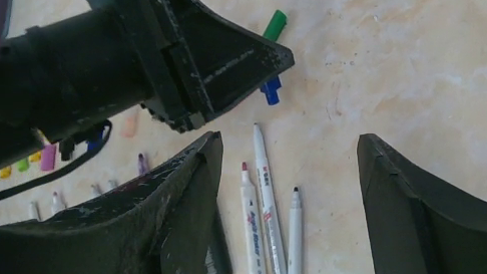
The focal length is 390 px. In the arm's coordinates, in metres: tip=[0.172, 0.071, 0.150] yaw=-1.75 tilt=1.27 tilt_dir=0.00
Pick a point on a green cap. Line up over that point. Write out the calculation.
Green cap: pixel (278, 22)
Going straight down, the gripper lands at: (399, 189)
Error right in the image ≈ -0.088 m
Error up in the image ≈ 0.144 m
Image right, in the arm's axes = (cos(yaw), sin(yaw)) = (cos(-1.75), sin(-1.75)) = (-0.178, -0.984)
Image up, in the arm's axes = (-sin(yaw), cos(yaw)) = (0.984, -0.178)
Move = error right × image right + error up × image up = -0.088 × (-0.178, -0.984) + 0.144 × (0.984, -0.178) = (0.157, 0.061) m
Target = tip + move = (0.172, 0.071) + (0.157, 0.061) = (0.329, 0.132) m
Length of the move = √(0.157² + 0.061²) = 0.168 m
Lined up before moving (within 0.02 m)? 0.168 ≥ 0.02, so no
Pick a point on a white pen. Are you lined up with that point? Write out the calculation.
White pen: pixel (269, 209)
Going straight down, the gripper lands at: (399, 189)
Error right in the image ≈ -0.100 m
Error up in the image ≈ -0.010 m
Image right, in the arm's axes = (cos(yaw), sin(yaw)) = (cos(-1.75), sin(-1.75)) = (-0.178, -0.984)
Image up, in the arm's axes = (-sin(yaw), cos(yaw)) = (0.984, -0.178)
Move = error right × image right + error up × image up = -0.100 × (-0.178, -0.984) + (-0.010) × (0.984, -0.178) = (0.008, 0.100) m
Target = tip + move = (0.172, 0.071) + (0.008, 0.100) = (0.180, 0.171) m
Length of the move = √(0.008² + 0.100²) = 0.100 m
Lined up (within 0.02 m)? 0.100 ≥ 0.02, so no
